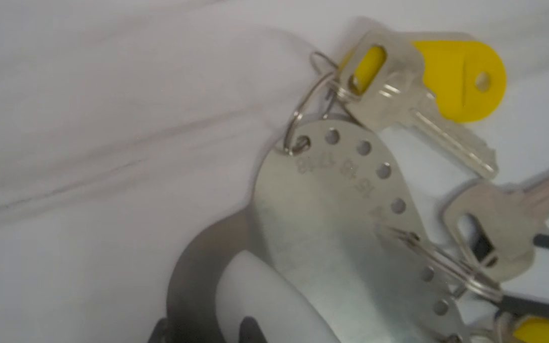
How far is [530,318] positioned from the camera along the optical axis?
0.12 meters

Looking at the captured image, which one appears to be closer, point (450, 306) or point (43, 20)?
point (43, 20)

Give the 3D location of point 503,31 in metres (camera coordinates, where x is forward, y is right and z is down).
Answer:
(0.116, 0.068, -0.041)

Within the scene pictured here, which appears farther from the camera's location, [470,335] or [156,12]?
[470,335]

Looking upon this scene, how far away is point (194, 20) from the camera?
95 mm

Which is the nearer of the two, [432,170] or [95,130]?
[95,130]

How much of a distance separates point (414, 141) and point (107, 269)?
0.10 meters

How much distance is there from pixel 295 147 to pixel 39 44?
0.264 ft

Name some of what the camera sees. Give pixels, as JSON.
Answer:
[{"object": "keyring", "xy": [332, 244]}]

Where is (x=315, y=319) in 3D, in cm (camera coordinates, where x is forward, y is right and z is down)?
(10.6, 1.1, 4.0)

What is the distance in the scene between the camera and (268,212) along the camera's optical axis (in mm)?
102

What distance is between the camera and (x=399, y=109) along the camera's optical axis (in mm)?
109

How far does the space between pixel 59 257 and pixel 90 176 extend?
2.4cm

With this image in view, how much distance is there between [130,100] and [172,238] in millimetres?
40

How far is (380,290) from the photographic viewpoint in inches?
4.31

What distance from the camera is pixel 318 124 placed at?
0.338 feet

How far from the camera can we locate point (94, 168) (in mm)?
91

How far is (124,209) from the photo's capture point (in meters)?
0.09
